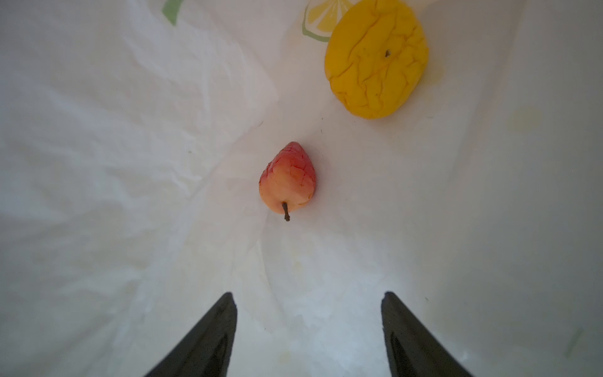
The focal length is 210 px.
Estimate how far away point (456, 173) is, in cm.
12.3
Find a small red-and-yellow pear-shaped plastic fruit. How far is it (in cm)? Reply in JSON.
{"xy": [288, 179], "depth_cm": 18.3}
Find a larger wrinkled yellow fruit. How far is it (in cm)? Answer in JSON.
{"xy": [377, 58], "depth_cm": 13.1}
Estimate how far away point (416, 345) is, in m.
0.065
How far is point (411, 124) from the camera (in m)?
0.149
